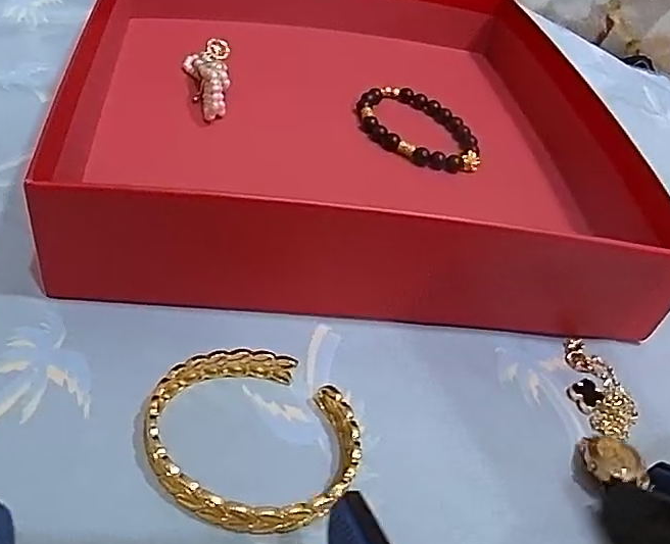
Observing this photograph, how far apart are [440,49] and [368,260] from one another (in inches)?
9.92

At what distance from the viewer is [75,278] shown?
18.6 centimetres

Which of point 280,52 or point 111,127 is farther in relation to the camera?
point 280,52

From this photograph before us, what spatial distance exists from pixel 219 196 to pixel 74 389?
0.069 meters

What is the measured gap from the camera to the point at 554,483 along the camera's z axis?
18.1 centimetres

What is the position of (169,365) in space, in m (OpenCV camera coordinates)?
(-0.049, 0.028, 0.181)

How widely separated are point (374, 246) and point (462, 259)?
0.099 feet

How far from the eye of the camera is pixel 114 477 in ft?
0.479

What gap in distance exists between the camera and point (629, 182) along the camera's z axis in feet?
0.865

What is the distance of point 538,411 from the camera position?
0.204 m

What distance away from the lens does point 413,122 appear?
319 millimetres

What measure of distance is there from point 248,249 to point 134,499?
0.080 metres

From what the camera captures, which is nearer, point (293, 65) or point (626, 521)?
point (626, 521)

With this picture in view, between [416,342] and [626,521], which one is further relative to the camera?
[416,342]

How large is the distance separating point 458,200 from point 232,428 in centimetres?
16.0

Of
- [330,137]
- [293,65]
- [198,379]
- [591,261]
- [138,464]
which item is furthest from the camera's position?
[293,65]

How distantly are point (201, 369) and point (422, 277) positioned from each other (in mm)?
77

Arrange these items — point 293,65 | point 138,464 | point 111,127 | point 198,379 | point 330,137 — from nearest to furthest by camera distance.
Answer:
1. point 138,464
2. point 198,379
3. point 111,127
4. point 330,137
5. point 293,65

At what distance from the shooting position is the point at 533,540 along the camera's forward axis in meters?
0.162

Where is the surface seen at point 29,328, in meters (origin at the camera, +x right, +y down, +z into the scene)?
(-0.095, 0.017, 0.179)

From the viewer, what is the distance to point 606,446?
0.187 meters

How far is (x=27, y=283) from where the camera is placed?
0.194 metres

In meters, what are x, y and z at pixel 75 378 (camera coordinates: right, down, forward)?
(-0.074, 0.030, 0.168)
